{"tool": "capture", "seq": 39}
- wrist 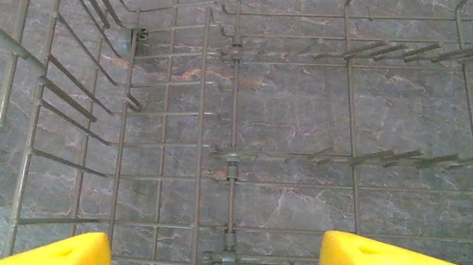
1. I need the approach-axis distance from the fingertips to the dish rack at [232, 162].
21.4 cm
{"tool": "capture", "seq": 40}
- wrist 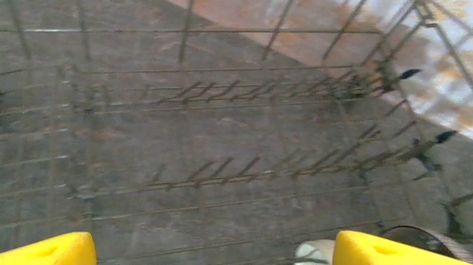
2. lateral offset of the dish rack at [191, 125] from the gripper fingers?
left 2.8 cm
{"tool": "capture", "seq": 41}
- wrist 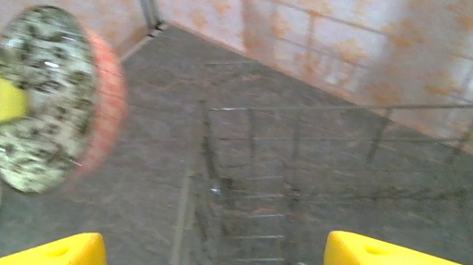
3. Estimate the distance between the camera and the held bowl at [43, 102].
27.0 cm
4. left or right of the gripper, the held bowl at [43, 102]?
left
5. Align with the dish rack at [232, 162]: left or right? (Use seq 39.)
right
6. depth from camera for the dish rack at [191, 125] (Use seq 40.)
45.5 cm
